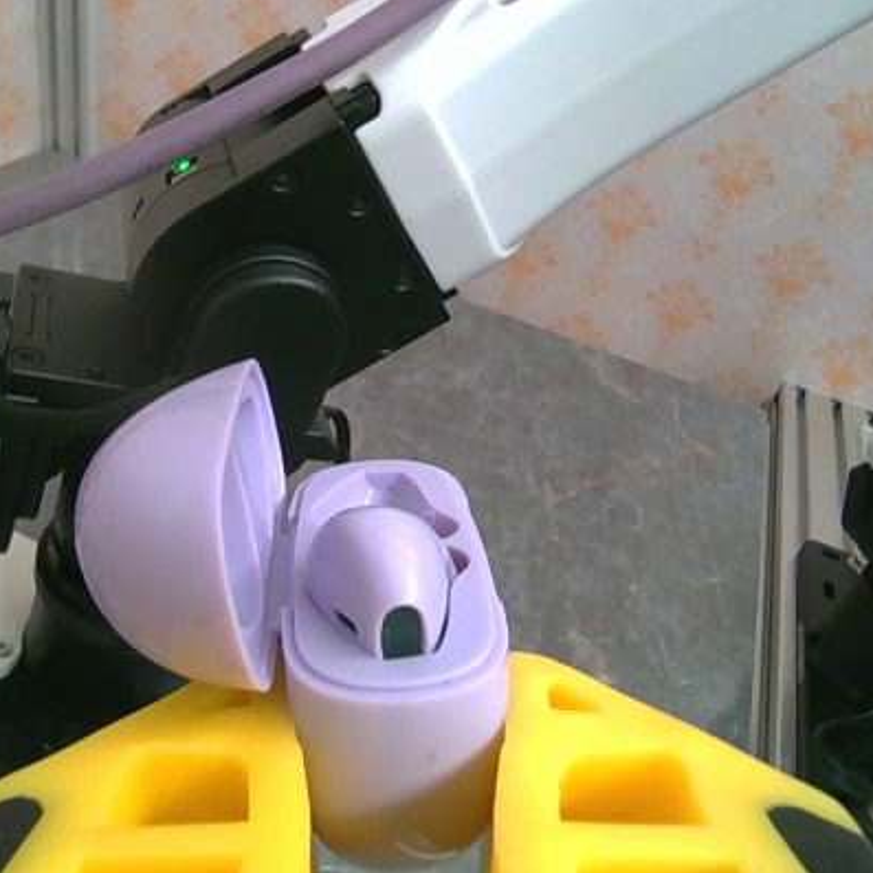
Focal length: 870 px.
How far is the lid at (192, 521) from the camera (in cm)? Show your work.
Real span: about 1.8 cm
Opposite edges: (75, 515), (275, 526)
Apparent span = sqrt((275 - 75)^2 + (526 - 515)^2) = 200 px
Depth = focal length * real span / apparent span = 870 * 1.8 / 200 = 7.8 cm
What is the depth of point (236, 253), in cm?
17.7
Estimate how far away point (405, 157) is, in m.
0.179
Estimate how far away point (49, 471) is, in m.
0.212
